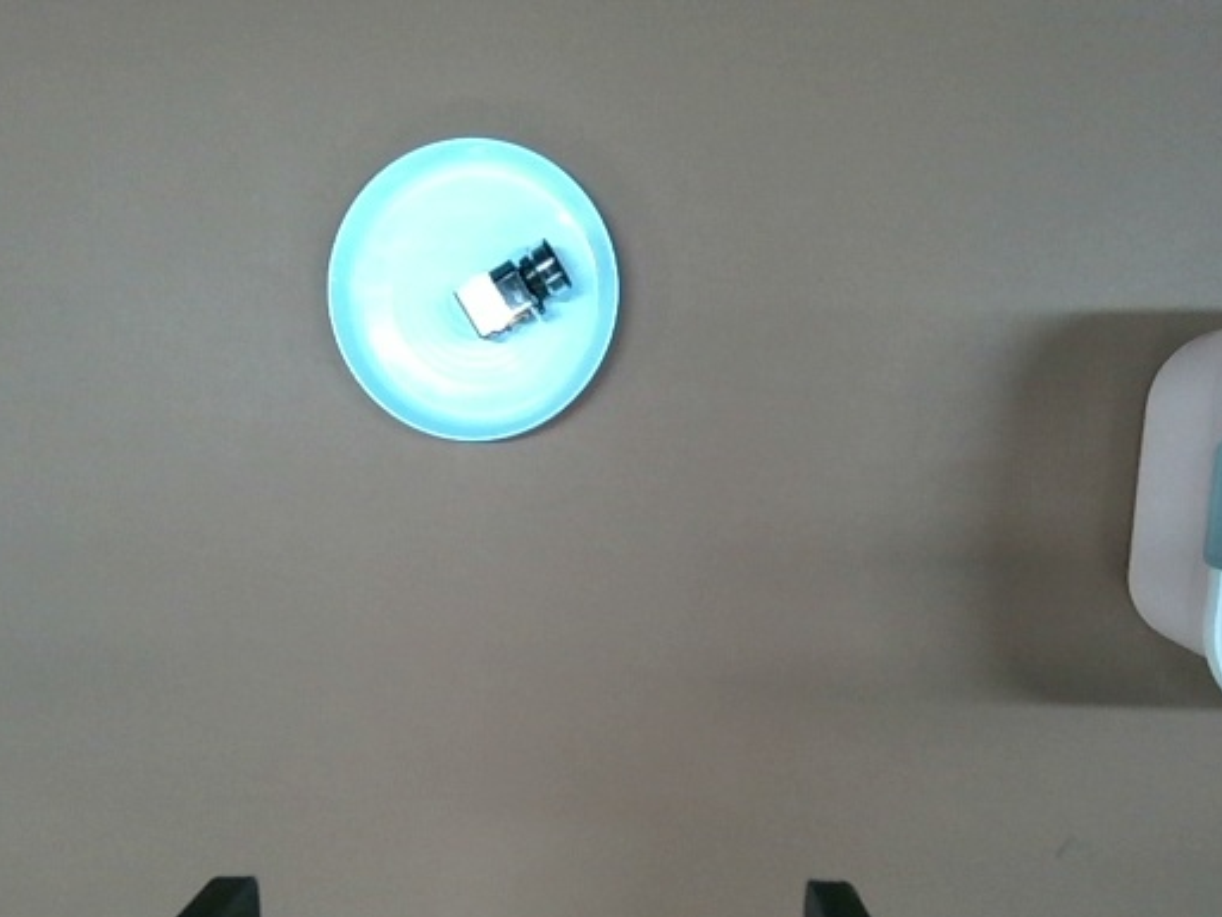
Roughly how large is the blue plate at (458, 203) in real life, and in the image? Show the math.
True span ≈ 18.5 cm
Opposite edges: (472, 139), (472, 439)
Apparent span = 439 − 139 = 300 px
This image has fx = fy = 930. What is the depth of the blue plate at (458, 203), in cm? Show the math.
Depth = focal length × true span ÷ apparent span = 930 × 18.5 ÷ 300 = 57.4 cm
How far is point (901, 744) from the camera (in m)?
0.629
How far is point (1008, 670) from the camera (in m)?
0.617
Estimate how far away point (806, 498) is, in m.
0.606
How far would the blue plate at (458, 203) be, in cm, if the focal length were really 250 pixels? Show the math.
Depth = focal length × true span ÷ apparent span = 250 × 18.5 ÷ 300 = 15.4 cm
